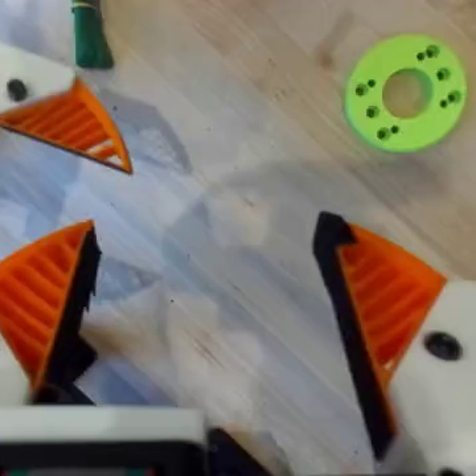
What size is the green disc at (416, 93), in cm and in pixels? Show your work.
Physical span ≈ 9.0 cm
Opposite edges: (345, 93), (466, 93)
Span in pixels = 466 − 345 = 121 px
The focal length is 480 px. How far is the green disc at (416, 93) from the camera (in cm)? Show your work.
Distance = focal length × physical span ÷ span in pixels = 480 × 9.0 ÷ 121 = 35.7 cm
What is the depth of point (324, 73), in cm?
40.1
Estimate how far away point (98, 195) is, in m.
0.433
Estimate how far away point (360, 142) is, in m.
0.402
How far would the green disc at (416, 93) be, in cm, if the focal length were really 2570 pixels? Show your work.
Distance = focal length × physical span ÷ span in pixels = 2570 × 9.0 ÷ 121 = 191.2 cm
